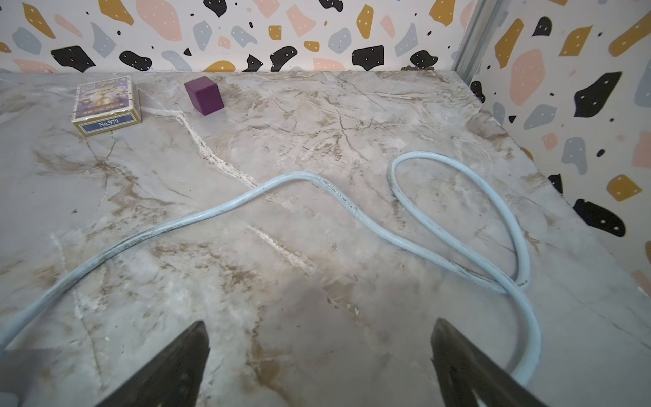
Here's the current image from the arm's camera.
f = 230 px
Prompt: Do I correct left or right to get aligned with the cube @ (202, 89)?
Response: Left

Prompt: Do I correct left or right to get aligned with the box @ (107, 102)?
Response: Left

Prompt: how far forward must the claw go to be level with the cube @ (202, 89)
I need it in cm.
Response: 23.5cm

